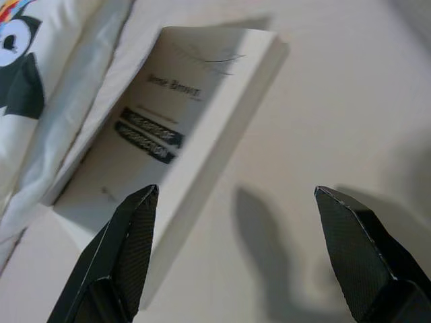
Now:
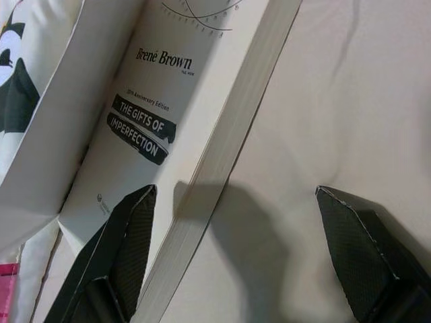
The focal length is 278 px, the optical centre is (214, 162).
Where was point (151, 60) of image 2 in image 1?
[162, 85]
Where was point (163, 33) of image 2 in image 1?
[175, 70]
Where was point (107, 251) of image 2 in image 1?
on the gripper
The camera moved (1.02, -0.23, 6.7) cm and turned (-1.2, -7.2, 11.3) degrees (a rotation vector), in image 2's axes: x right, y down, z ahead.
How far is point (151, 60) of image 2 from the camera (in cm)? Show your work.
In image 1: (162, 85)
Lens distortion: small
Corrected for the turn = (162, 85) rotated by (1.2, 7.2, -11.3) degrees = (183, 88)
Shift in x = 183 − 151 = 32 px
Pixels from centre = 183 − 214 = -31 px
Depth = (focal length × move right − pixels from centre × move ahead) ÷ shift = (278 × 1.02 − (-31) × 6.7) ÷ 32 = (283.56 − (-207.7)) ÷ 32 = 491.26 ÷ 32 = 15.4 cm
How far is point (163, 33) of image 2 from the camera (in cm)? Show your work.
In image 1: (175, 70)
Lens distortion: small
Corrected for the turn = (175, 70) rotated by (1.2, 7.2, -11.3) degrees = (192, 71)
Shift in y = 71 − 33 = 38 px
Pixels from centre = 71 − 162 = -91 px
Depth = (focal length × move down − pixels from centre × move ahead) ÷ shift = (278 × (-0.23) − (-91) × 6.7) ÷ 38 = (-63.94 − (-609.7)) ÷ 38 = 545.76 ÷ 38 = 14.4 cm
